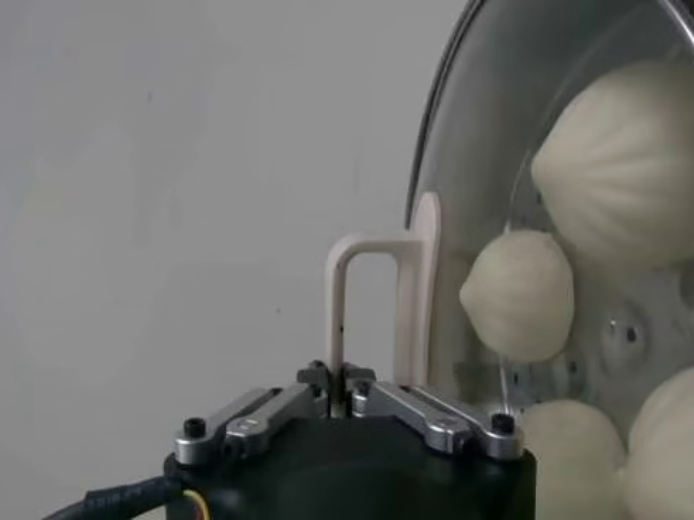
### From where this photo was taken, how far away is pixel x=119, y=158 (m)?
About 0.464 m.

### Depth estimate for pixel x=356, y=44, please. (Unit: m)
About 0.466 m.

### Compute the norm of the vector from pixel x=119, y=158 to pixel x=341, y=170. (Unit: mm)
About 231 mm.

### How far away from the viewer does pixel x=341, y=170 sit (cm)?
About 49.1 cm.

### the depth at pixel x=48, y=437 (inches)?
About 20.3 in.

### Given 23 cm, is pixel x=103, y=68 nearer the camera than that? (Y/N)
N.

